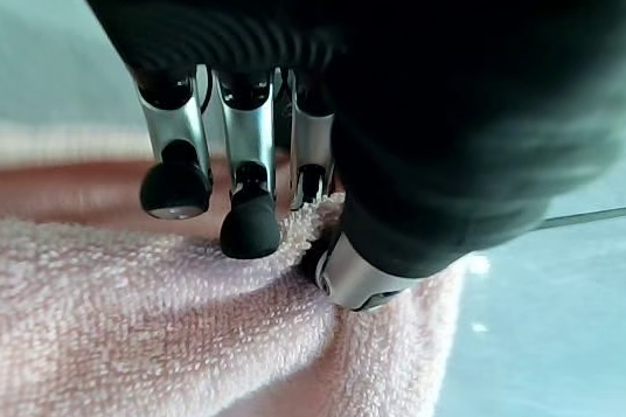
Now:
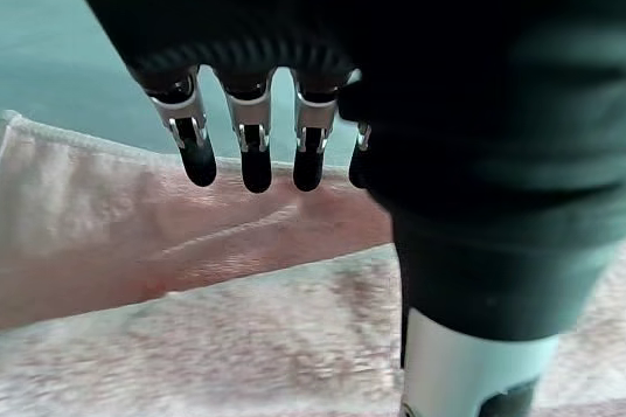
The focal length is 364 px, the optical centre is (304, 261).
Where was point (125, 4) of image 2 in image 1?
on the gripper
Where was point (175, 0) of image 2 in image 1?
on the gripper
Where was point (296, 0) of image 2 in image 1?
on the gripper
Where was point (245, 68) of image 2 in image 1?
on the gripper
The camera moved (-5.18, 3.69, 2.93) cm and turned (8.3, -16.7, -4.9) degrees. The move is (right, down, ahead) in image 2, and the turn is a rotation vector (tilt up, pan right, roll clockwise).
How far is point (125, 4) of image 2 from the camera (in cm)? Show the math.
In image 1: it moves with the camera, so can't triangulate
Estimated depth: about 6.8 cm
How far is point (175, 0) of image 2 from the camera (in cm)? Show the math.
In image 1: it moves with the camera, so can't triangulate
Estimated depth: about 6.6 cm
